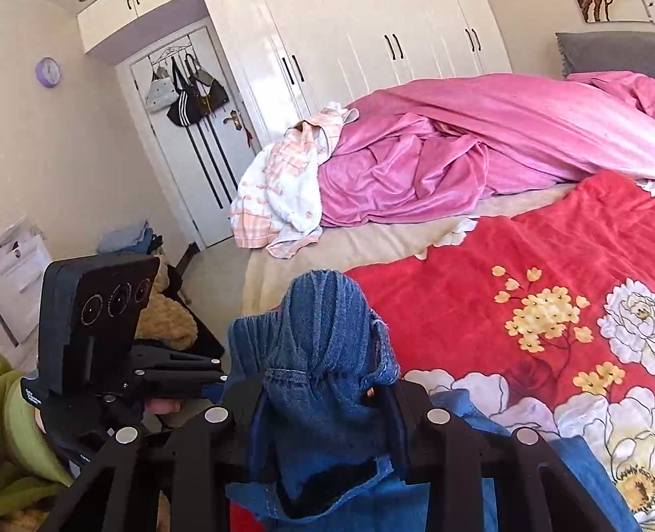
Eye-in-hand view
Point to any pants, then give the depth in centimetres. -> [325, 353], 9 centimetres
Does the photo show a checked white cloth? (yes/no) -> Yes.
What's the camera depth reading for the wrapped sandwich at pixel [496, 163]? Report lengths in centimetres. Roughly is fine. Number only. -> Can't see any wrapped sandwich.
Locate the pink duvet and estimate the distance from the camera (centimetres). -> [479, 154], 54 centimetres
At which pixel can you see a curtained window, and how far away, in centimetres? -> Curtained window not found.
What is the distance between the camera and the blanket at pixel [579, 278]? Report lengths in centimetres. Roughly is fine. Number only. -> 24
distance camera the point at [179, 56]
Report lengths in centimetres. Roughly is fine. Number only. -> 199
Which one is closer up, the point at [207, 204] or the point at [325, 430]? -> point at [325, 430]
